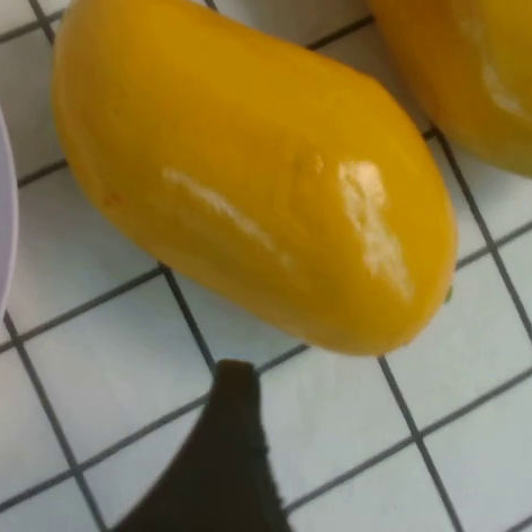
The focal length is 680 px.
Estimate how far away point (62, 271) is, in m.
0.194
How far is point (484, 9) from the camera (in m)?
0.166
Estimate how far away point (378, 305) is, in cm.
15.0
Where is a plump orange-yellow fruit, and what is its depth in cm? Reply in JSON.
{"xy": [257, 163], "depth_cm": 14.5}
